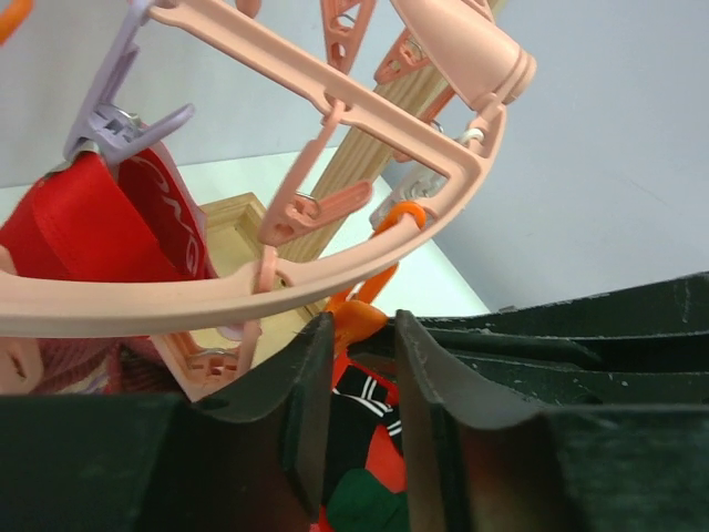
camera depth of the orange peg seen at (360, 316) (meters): 0.154
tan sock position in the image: Not in frame
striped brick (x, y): Not in frame
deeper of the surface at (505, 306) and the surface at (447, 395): surface at (505, 306)
